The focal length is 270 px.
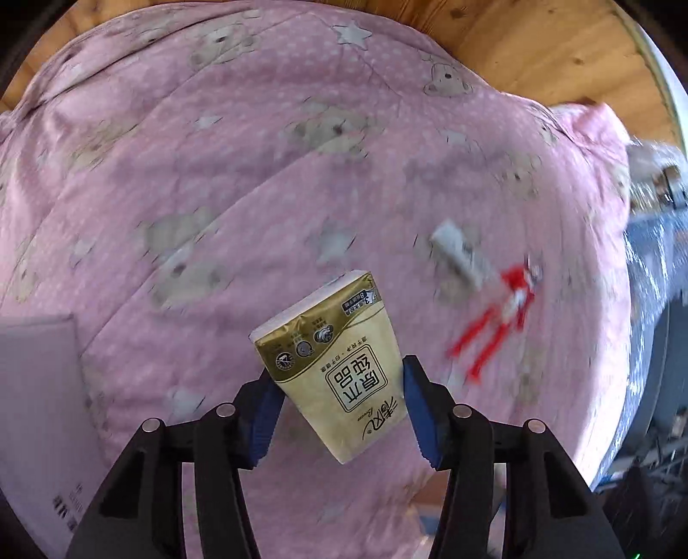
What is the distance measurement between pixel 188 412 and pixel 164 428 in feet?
0.252

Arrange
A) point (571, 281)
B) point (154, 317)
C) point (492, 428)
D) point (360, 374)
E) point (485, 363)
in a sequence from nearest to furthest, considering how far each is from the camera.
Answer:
point (492, 428) < point (360, 374) < point (154, 317) < point (485, 363) < point (571, 281)

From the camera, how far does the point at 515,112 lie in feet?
0.624

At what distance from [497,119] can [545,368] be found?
0.243 meters

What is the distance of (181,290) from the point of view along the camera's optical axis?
0.129 metres

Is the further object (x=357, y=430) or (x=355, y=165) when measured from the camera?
(x=355, y=165)

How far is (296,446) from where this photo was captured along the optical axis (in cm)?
14.1

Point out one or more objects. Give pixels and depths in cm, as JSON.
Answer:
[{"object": "gold-and-white tissue pack", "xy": [331, 365], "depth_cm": 9.7}]

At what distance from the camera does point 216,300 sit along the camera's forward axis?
13.4 cm

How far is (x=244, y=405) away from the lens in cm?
8.0

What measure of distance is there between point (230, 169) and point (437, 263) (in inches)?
5.65

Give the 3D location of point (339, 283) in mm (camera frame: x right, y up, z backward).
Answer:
(-2, 3, -104)

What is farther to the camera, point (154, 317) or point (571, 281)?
point (571, 281)

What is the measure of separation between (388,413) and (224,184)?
152 mm

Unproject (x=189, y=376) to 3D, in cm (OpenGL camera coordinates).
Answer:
(-8.9, -4.9, -12.8)

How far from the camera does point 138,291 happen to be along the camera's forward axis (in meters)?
0.122

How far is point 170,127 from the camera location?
0.405ft

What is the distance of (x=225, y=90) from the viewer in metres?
0.129
